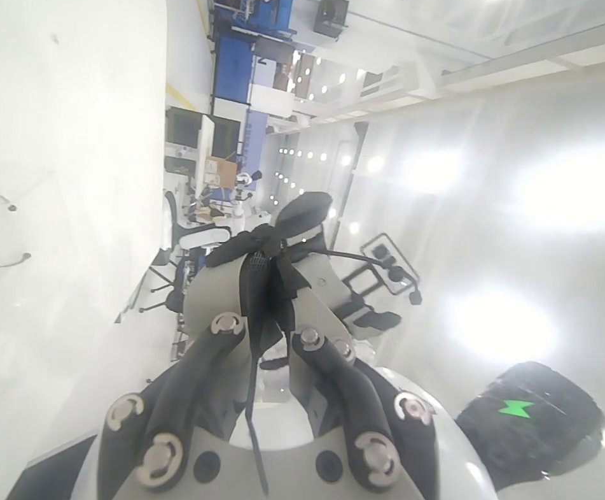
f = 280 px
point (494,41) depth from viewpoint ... 445.7 cm
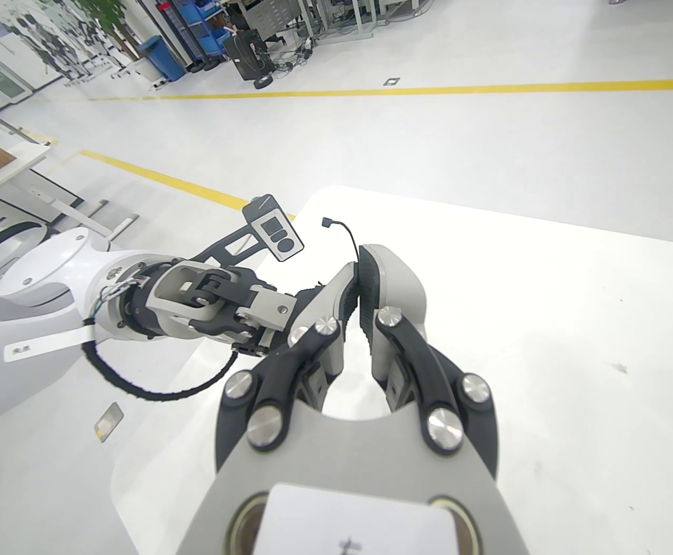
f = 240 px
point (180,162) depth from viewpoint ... 247.5 cm
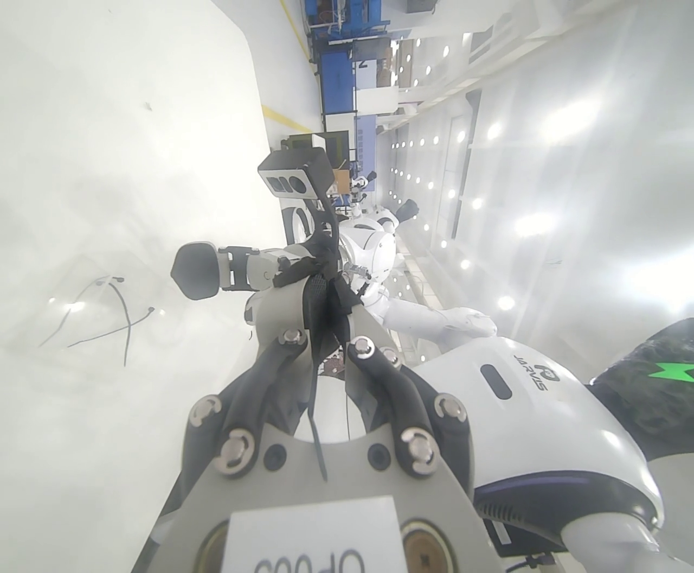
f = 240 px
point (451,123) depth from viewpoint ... 548.4 cm
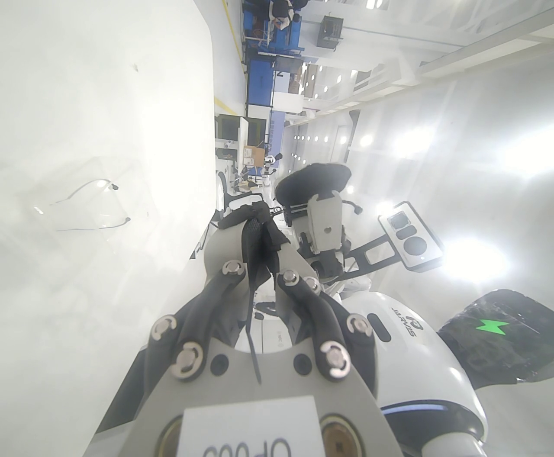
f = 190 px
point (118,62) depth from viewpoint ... 23.9 cm
